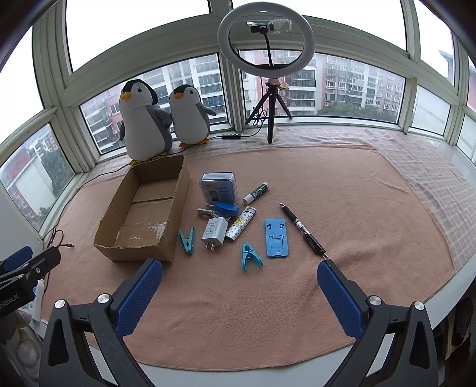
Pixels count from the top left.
[INFO] the white plug @ <217, 226> breadth (m): 0.04
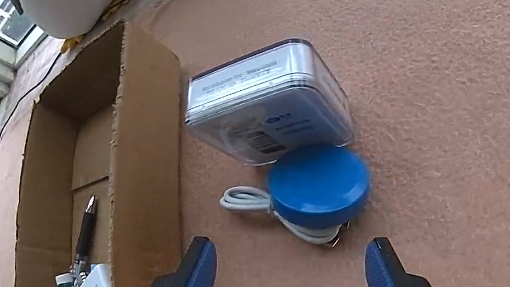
[INFO] the blue disc breadth (m): 0.05
